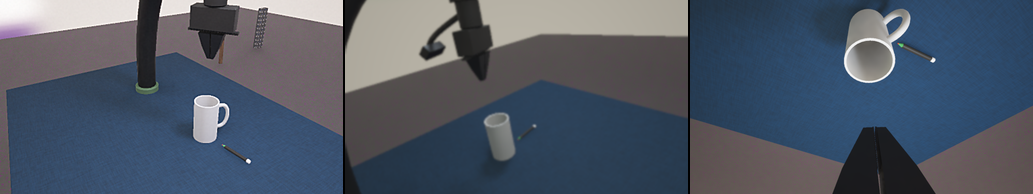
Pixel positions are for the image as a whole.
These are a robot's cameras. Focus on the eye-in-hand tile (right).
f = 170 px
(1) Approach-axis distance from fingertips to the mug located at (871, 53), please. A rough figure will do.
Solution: Roughly 19 cm.
